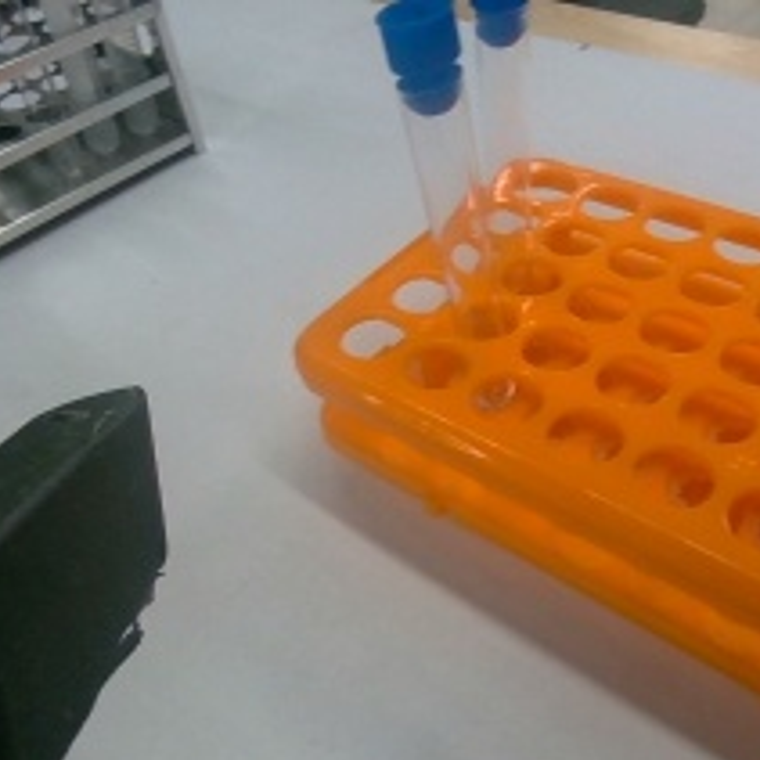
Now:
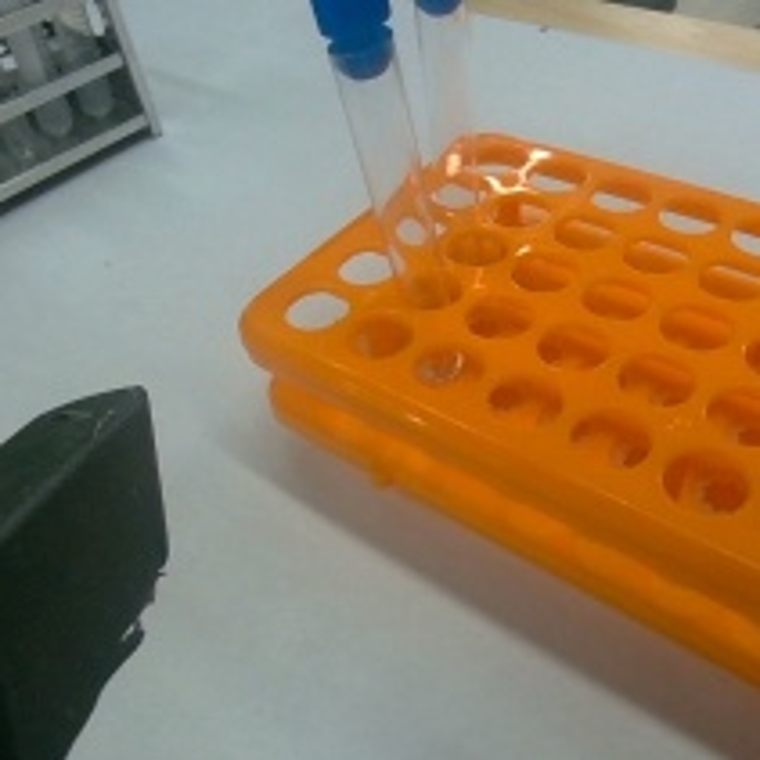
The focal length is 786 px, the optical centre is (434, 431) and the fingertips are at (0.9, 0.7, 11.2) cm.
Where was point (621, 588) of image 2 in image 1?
[675, 622]
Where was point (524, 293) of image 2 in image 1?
[580, 323]
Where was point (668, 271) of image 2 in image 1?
[725, 303]
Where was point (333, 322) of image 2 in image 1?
[387, 349]
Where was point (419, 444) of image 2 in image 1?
[473, 474]
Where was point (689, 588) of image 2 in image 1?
[748, 627]
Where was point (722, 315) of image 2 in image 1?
out of view
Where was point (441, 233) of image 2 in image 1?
[495, 260]
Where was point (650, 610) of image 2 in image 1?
[708, 647]
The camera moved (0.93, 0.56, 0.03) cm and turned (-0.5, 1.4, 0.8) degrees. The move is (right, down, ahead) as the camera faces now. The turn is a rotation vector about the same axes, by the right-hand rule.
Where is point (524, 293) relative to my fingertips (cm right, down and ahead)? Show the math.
Same point in image 1: (580, 323)
Lens distortion: small
With the camera's turn undone = (580, 323) rotated by (0.5, -1.4, -0.8) degrees = (559, 315)
Parallax in x = 559 - 524 = 35 px
Pixels from centre = 559 - 434 = 125 px
Depth = (focal length × move right - pixels from centre × move ahead) / parallax = (786 × 0.93 - 125 × 0.03) / 35 = (730.98 - 3.75) / 35 = 727.23 / 35 = 20.8 cm
Right of the camera = (x - centre x) × depth / focal length = (524 - 434) × 20.8 / 786 = 2.4 cm
Down from the camera = (y - centre y) × depth / focal length = (293 - 431) × 20.8 / 786 = -3.7 cm
Offset = (right, down, depth) - fingertips = (2.4, -3.7, 20.8) - (0.9, 0.7, 11.2) = (1.5, -4.4, 9.6) cm
Would closing now pinch that exact spot? no
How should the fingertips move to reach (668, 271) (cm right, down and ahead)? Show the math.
Same point in image 1: (725, 303)
Lens distortion: small
With the camera's turn undone = (725, 303) rotated by (0.5, -1.4, -0.8) degrees = (702, 293)
Parallax in x = 702 - 668 = 34 px
Pixels from centre = 702 - 434 = 268 px
Depth = (focal length × move right - pixels from centre × move ahead) / parallax = (786 × 0.93 - 268 × 0.03) / 34 = (730.98 - 8.04) / 34 = 722.94 / 34 = 21.3 cm
Right of the camera = (x - centre x) × depth / focal length = (668 - 434) × 21.3 / 786 = 6.3 cm
Down from the camera = (y - centre y) × depth / focal length = (271 - 431) × 21.3 / 786 = -4.3 cm
Offset = (right, down, depth) - fingertips = (6.3, -4.3, 21.3) - (0.9, 0.7, 11.2) = (5.4, -5.0, 10.1) cm
Would closing now pinch that exact spot? no
